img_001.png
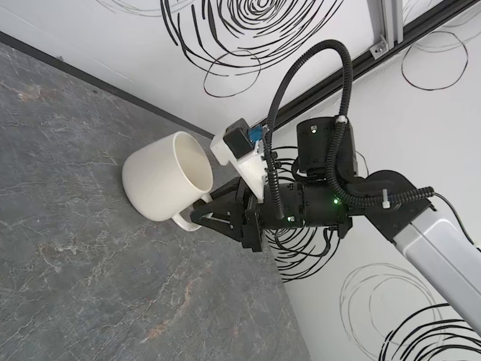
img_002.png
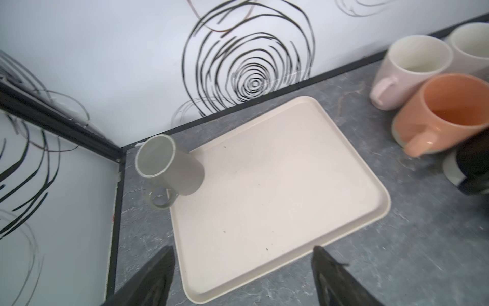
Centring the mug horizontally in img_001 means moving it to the right.
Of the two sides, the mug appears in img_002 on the right.
